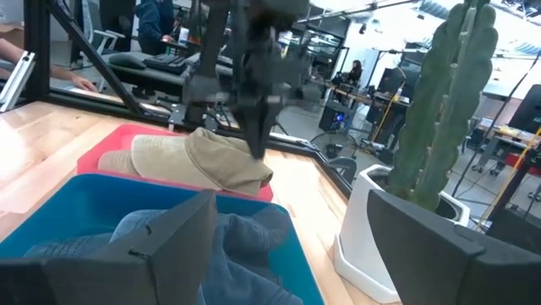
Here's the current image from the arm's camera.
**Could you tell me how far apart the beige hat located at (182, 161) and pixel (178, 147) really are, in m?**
0.024

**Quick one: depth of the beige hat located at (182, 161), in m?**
0.382

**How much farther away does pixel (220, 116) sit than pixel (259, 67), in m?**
0.521

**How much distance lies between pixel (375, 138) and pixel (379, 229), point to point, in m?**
4.013

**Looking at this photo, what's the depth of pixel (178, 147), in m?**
0.393

